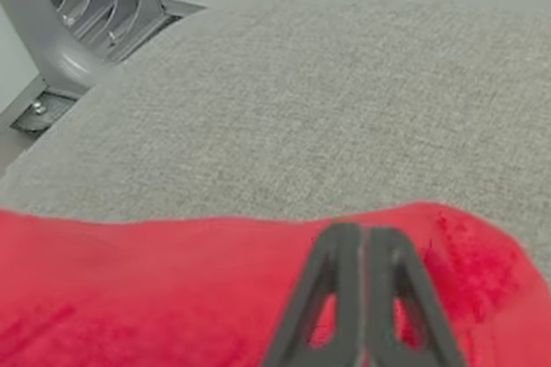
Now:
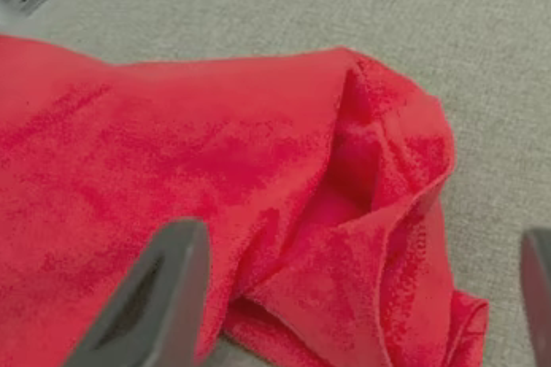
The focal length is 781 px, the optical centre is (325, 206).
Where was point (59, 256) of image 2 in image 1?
out of view
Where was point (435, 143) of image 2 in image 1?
out of view
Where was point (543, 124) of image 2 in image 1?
out of view
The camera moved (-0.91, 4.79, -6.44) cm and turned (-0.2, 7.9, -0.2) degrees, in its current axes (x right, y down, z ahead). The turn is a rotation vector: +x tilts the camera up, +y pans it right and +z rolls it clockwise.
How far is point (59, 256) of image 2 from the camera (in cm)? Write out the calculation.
Match in image 1: out of view, so can't triangulate
Depth by eye ≈ 17.8 cm
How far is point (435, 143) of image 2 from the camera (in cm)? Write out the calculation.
Match in image 1: out of view, so can't triangulate
Depth by eye ≈ 19.7 cm
